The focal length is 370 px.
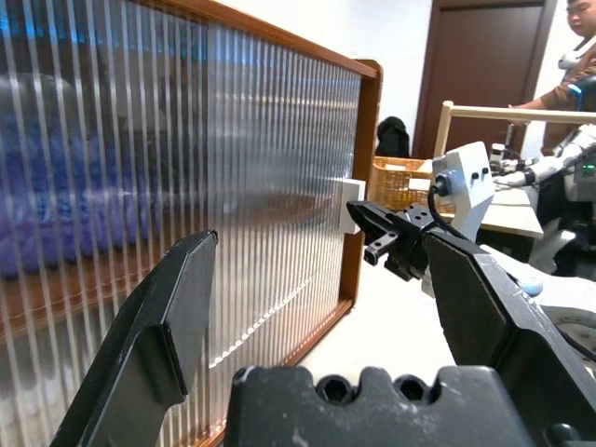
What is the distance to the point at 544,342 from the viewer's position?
0.212 feet

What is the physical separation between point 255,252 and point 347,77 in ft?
0.70

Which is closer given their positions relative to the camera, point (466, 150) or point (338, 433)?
point (338, 433)

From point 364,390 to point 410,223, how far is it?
0.29 meters

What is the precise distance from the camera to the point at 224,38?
22.0cm

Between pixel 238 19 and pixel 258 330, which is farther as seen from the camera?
pixel 258 330

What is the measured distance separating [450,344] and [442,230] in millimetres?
227

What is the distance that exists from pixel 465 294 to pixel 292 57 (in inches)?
9.93

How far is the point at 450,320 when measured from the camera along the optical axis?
0.305ft

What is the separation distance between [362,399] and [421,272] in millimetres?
287

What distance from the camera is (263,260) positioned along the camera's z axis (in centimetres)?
30.7

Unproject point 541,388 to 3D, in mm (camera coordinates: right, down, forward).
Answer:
(43, 30, 65)

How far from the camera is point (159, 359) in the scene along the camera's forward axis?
0.07 metres

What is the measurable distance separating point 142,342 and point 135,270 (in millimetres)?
145

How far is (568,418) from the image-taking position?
6.1cm

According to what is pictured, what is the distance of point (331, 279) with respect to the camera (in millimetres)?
452

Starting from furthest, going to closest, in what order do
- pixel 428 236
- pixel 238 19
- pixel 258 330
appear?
pixel 258 330 → pixel 238 19 → pixel 428 236

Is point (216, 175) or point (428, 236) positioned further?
point (216, 175)

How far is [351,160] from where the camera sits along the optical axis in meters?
0.43

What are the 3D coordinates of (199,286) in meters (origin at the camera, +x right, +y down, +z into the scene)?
(-0.025, 0.015, 0.091)

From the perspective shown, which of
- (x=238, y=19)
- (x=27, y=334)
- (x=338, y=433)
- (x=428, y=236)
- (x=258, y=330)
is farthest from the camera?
(x=258, y=330)

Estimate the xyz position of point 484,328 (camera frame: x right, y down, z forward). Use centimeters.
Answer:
(3.9, 2.2, 7.6)

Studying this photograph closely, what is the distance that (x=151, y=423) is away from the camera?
0.07m
